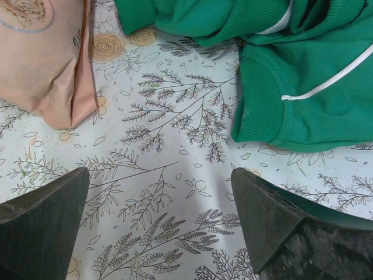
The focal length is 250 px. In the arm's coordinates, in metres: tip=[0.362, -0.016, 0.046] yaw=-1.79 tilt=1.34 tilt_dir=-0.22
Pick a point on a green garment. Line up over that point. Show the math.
Green garment: pixel (319, 75)
Where the gripper would land: (159, 193)
Error right in the image: about 0.113 m
Error up in the image: about 0.071 m
Image right, in the arm's axes = (cos(yaw), sin(yaw)) = (cos(-1.79), sin(-1.79)) = (-0.217, -0.976)
Image up, in the arm's axes = (-sin(yaw), cos(yaw)) = (0.976, -0.217)
Move = error right * image right + error up * image up = 0.113 * (-0.217, -0.976) + 0.071 * (0.976, -0.217) = (0.045, -0.126) m
Target = tip + move = (0.362, -0.016) + (0.045, -0.126) = (0.407, -0.142) m
Distance to move = sqrt(0.045^2 + (-0.126)^2) = 0.134 m
Lined up before the move (within 0.02 m)? 0.134 >= 0.02, so no
